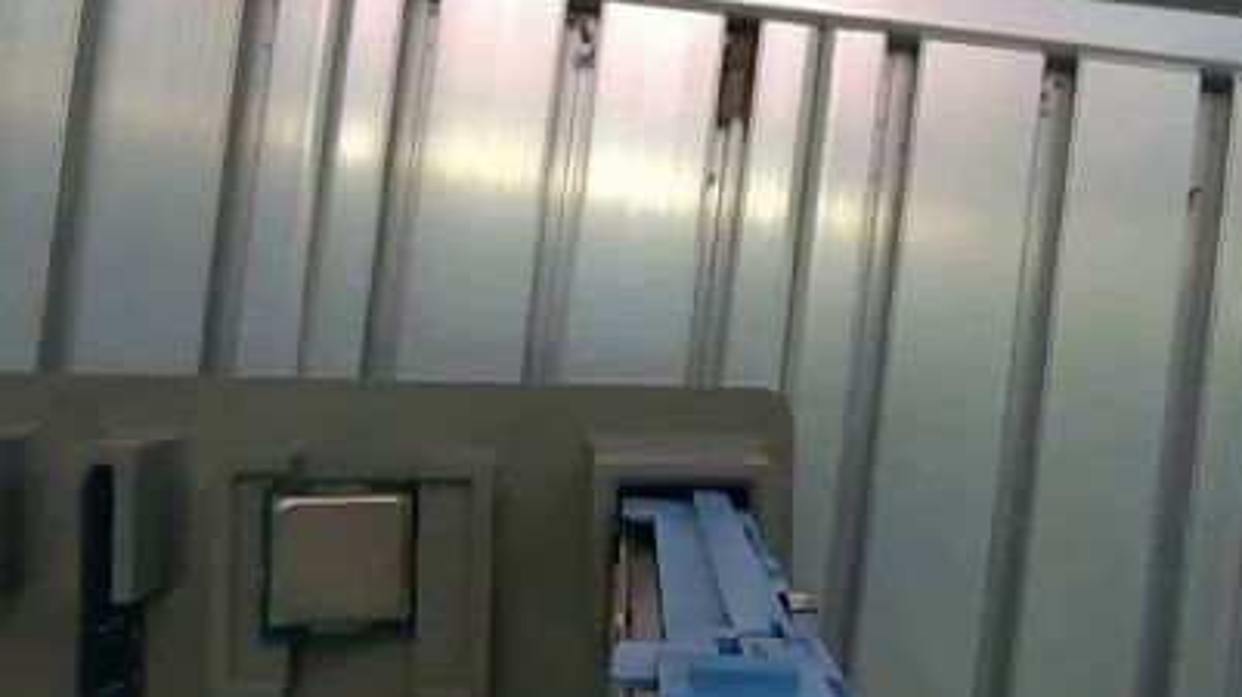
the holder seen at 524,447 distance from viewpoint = 29.3 cm.
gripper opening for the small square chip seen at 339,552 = 3.2 cm.
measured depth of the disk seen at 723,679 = 12.5 cm.
